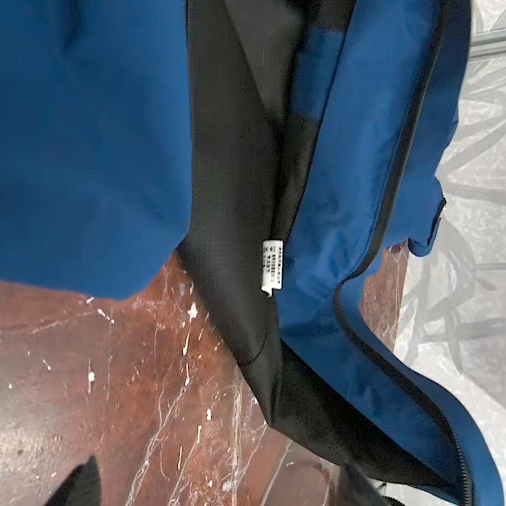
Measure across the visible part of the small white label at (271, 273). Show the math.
Real size ≈ 3.6 cm
Edges: (271, 294), (273, 240)
Size in the image = √((273 − 271)² + (294 − 240)²) = 54 px
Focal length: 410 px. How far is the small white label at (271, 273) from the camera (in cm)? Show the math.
Depth = focal length × real size / size in the image = 410 × 3.6 / 54 = 27.3 cm
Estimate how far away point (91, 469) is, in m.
0.10
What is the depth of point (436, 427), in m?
0.27
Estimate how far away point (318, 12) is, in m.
0.25
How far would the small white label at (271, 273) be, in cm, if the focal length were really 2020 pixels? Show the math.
Depth = focal length × real size / size in the image = 2020 × 3.6 / 54 = 134.7 cm
